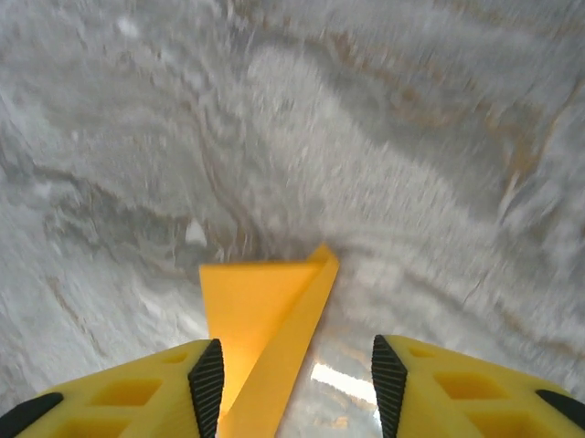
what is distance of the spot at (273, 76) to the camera 21.4 cm
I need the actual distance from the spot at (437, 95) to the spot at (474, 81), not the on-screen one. 1.6 cm
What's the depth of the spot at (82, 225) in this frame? 33.1 cm
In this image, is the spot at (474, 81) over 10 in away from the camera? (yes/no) no
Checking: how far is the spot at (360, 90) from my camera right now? 18.7 cm
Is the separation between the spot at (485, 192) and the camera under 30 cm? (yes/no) yes
